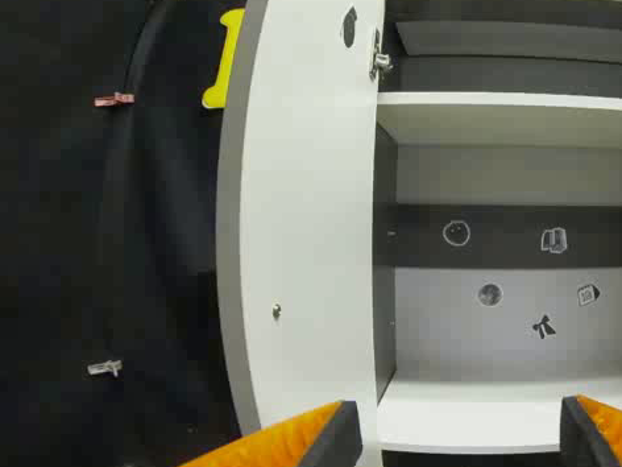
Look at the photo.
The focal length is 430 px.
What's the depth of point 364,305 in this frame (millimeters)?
It's roughly 429 millimeters from the lens.
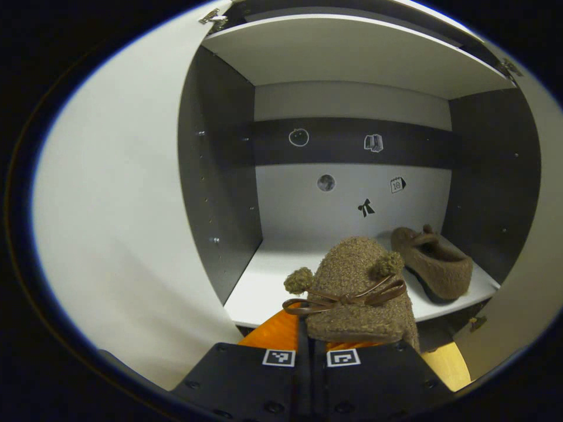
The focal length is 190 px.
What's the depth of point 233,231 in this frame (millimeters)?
It's roughly 299 millimeters from the lens.
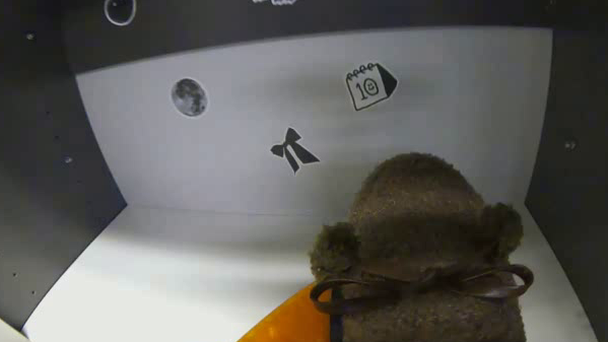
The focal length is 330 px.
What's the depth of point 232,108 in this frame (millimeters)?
It's roughly 294 millimeters from the lens.
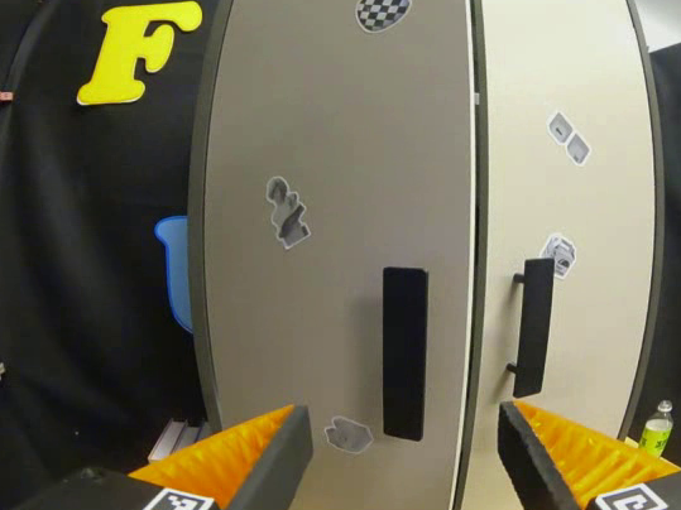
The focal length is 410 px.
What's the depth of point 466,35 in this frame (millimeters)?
It's roughly 277 millimeters from the lens.
